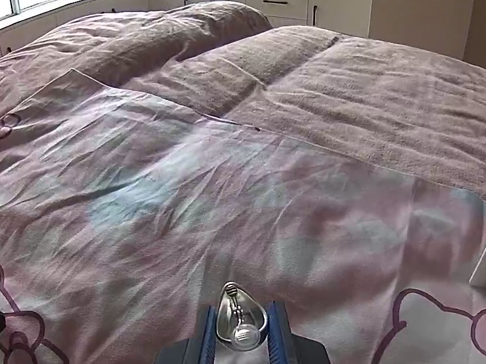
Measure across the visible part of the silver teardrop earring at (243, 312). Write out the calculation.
Physical size ≈ 2.1 cm
Opposite edges: (237, 351), (247, 292)
Size in pixels = √((247 - 237)² + (351 - 292)²) = 60 px
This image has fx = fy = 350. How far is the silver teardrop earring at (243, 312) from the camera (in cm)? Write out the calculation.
Distance from the camera = focal length · physical size / size in pixels = 350 · 2.1 / 60 = 12.2 cm
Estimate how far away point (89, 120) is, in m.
0.39
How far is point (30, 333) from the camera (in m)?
0.22
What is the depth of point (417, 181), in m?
0.33
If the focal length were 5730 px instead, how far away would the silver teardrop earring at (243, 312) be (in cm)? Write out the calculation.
Distance from the camera = focal length · physical size / size in pixels = 5730 · 2.1 / 60 = 200.6 cm
